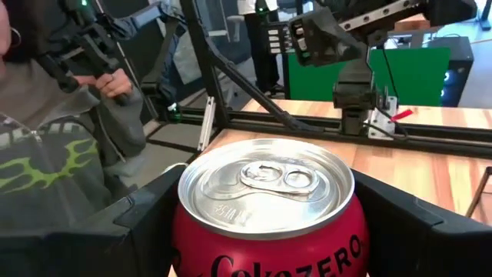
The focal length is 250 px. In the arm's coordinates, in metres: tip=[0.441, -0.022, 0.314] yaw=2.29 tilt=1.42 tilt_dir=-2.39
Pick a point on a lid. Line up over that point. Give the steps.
Lid: at (265, 188)
Where the gripper would land: (268, 178)
Offset right in the picture: about 0.000 m
Offset up in the picture: about -0.026 m
Picture right, in the arm's axes = (cos(yaw), sin(yaw)) = (cos(2.29), sin(2.29)) = (-0.659, 0.752)
Picture up, in the arm's axes = (-sin(yaw), cos(yaw)) = (-0.752, -0.659)
Move = offset right * picture right + offset up * picture up = 0.000 * (-0.659, 0.752) + (-0.026) * (-0.752, -0.659) = (0.020, 0.017) m
Goal = tip + move = (0.441, -0.022) + (0.020, 0.017) = (0.461, -0.005) m
Length of the move = sqrt(0.020^2 + 0.017^2) = 0.026 m
Lined up already (within 0.02 m)? 0.026 >= 0.02, so no
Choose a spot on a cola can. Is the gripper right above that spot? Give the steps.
Cola can: at (270, 221)
Where the gripper would land: (268, 178)
Offset right in the picture: about 0.000 m
Offset up in the picture: about -0.038 m
Picture right, in the arm's axes = (cos(yaw), sin(yaw)) = (cos(2.29), sin(2.29)) = (-0.659, 0.752)
Picture up, in the arm's axes = (-sin(yaw), cos(yaw)) = (-0.752, -0.659)
Move = offset right * picture right + offset up * picture up = 0.000 * (-0.659, 0.752) + (-0.038) * (-0.752, -0.659) = (0.029, 0.025) m
Goal = tip + move = (0.441, -0.022) + (0.029, 0.025) = (0.470, 0.003) m
Length of the move = sqrt(0.029^2 + 0.025^2) = 0.038 m
Lined up (within 0.02 m)? 0.038 >= 0.02, so no
